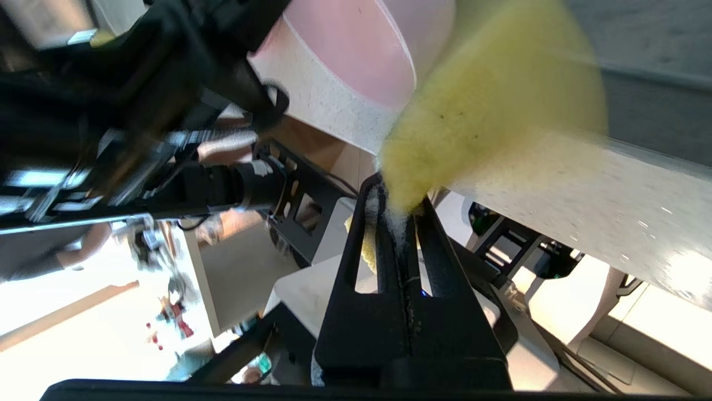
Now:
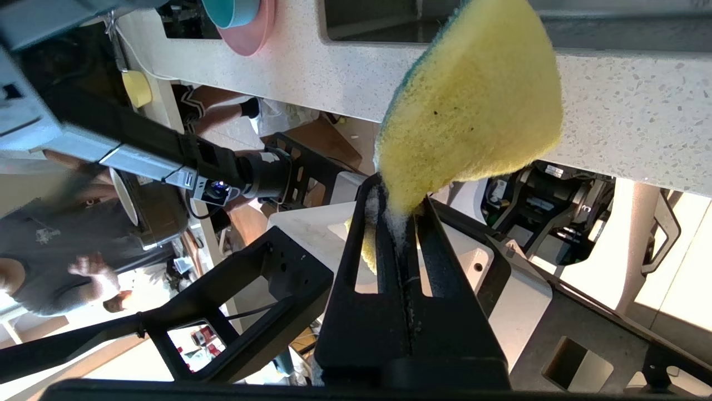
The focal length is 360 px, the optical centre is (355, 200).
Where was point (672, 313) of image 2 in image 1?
[632, 327]
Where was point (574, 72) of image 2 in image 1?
[637, 176]
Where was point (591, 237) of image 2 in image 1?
[572, 254]
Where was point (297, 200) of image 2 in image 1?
[289, 215]
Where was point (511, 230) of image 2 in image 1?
[499, 240]
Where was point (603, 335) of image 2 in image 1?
out of view
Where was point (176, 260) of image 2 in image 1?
[146, 234]
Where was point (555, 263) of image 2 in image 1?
[534, 271]
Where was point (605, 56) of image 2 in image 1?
[678, 170]
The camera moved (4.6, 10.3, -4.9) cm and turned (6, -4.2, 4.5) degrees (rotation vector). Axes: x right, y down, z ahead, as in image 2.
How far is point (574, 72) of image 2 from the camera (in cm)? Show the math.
Same point in image 1: (637, 176)
Lens distortion: small
Without the rotation = (637, 176) rotated by (-6, 4.2, -4.5) degrees = (679, 189)
Shift in y = 189 - 72 = 117 px
Pixels from centre = 189 - 200 = -11 px
Depth = (focal length × move down - pixels from centre × move ahead) / shift = (360 × 10.3 - (-11) × (-4.9)) / 117 = (3708 - 53.9) / 117 = 3654.1 / 117 = 31.2 cm
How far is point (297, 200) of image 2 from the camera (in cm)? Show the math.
Same point in image 1: (289, 215)
Lens distortion: small
Without the rotation = (289, 215) rotated by (-6, 4.2, -4.5) degrees = (318, 257)
Shift in y = 257 - 200 = 57 px
Pixels from centre = 257 - 200 = 57 px
Depth = (focal length × move down - pixels from centre × move ahead) / shift = (360 × 10.3 - 57 × (-4.9)) / 57 = (3708 - (-279.3)) / 57 = 3987.3 / 57 = 70.0 cm
